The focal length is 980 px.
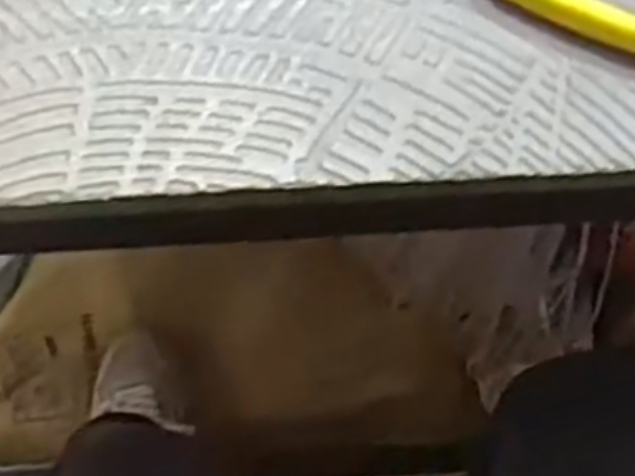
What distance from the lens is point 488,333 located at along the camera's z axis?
38.29 inches

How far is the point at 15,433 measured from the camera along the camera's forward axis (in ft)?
3.40

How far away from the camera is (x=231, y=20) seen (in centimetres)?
38.4

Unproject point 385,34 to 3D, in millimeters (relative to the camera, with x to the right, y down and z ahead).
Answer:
(26, -77, 383)

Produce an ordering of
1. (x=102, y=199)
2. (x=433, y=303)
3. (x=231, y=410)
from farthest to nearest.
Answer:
1. (x=231, y=410)
2. (x=433, y=303)
3. (x=102, y=199)

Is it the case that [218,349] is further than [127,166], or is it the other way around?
[218,349]

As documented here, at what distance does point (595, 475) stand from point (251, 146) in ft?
1.97

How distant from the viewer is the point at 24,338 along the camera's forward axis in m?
1.05

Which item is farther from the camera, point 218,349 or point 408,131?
point 218,349

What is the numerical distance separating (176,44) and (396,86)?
8.5cm

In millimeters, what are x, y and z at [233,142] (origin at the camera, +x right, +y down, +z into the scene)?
(-30, -34, 359)

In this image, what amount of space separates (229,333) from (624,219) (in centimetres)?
47.1

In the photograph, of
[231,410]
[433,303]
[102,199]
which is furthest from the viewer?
[231,410]

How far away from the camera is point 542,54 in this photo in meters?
0.38

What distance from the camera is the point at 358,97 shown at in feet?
1.21

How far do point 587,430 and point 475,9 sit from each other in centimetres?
54.9

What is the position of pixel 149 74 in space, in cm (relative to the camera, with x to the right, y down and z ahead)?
(-6.2, -6.0, 37.3)

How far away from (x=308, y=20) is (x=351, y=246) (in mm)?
683

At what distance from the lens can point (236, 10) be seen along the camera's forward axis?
1.268ft

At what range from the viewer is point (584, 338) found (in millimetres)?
1143

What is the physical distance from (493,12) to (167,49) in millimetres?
126

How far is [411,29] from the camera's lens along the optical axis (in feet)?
1.26
